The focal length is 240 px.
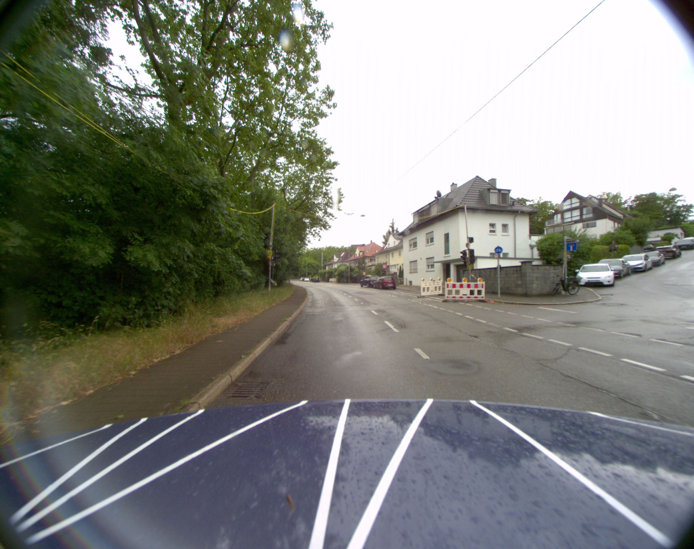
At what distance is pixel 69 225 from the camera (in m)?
3.85

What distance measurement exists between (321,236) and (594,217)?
5425 centimetres

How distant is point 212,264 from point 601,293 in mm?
21210

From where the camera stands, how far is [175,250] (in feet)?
15.9

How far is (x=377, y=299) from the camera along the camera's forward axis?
17.2m

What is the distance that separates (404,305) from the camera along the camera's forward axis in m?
13.3

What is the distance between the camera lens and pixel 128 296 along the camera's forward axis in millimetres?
5944

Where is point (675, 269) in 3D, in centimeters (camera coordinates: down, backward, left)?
(-73, -2233, -2998)

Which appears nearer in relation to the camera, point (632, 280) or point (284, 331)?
point (284, 331)

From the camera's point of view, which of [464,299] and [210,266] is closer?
[210,266]

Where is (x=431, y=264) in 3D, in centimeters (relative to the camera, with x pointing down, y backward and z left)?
(-143, -2797, -958)

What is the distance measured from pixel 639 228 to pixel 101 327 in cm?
5332

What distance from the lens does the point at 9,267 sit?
10.8ft

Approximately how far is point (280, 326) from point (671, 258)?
47673 millimetres

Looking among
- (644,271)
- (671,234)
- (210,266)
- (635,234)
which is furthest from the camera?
(671,234)

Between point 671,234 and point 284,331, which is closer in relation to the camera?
point 284,331

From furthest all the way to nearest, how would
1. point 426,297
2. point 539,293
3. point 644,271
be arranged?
point 644,271
point 426,297
point 539,293

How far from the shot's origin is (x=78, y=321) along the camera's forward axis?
512 centimetres

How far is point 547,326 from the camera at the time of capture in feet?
25.2

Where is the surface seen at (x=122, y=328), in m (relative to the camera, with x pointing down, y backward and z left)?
(1.21, -5.78, 5.35)

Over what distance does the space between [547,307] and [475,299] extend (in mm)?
3119

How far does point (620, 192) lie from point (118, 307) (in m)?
119

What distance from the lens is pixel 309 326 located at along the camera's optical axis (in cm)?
841
